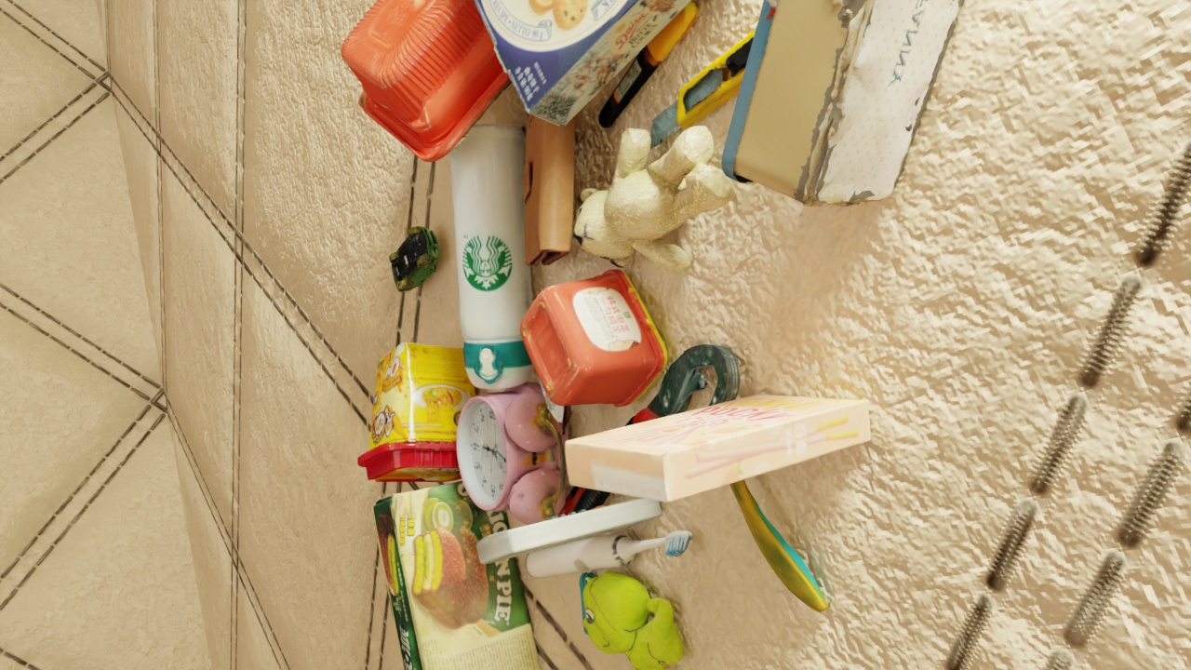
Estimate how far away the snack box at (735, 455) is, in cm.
47.2
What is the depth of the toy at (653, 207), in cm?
57.1
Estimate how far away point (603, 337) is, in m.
0.588
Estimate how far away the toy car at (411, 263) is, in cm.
90.6
